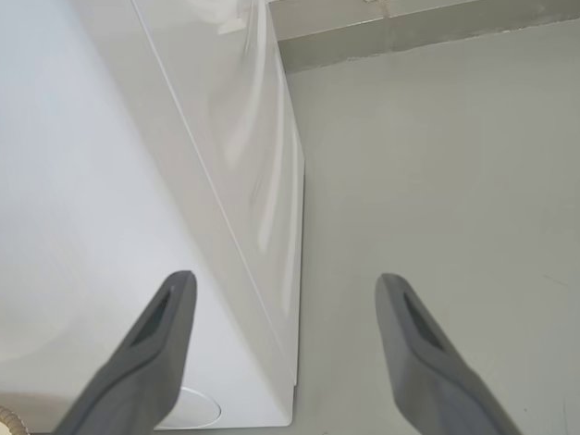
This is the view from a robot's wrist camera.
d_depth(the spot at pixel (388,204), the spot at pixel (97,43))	0.41 m
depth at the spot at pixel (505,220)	0.51 m
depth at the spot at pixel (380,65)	0.85 m
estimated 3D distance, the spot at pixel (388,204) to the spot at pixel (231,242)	0.33 m
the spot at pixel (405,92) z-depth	0.76 m
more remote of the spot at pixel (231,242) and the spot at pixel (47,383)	the spot at pixel (47,383)
